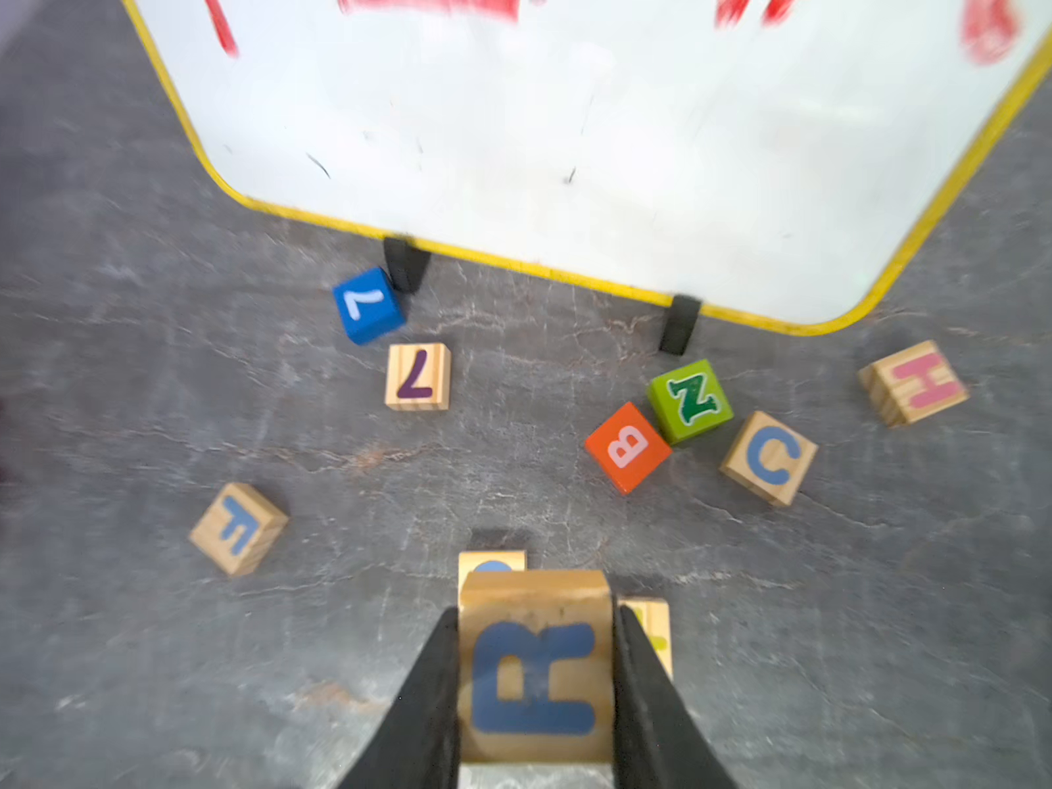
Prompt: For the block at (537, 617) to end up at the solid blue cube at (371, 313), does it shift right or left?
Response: Left.

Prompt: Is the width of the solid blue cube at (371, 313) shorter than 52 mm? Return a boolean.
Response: True

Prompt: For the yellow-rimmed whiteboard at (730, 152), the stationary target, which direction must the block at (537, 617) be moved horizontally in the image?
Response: Right.

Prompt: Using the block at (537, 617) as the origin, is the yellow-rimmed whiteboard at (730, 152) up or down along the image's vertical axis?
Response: Up.

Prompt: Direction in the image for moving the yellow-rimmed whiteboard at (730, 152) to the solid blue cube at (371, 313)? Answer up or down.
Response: Down.

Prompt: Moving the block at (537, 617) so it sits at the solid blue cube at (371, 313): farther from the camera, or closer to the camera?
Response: Farther.

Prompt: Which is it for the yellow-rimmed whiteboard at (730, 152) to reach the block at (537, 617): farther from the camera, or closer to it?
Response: Closer.

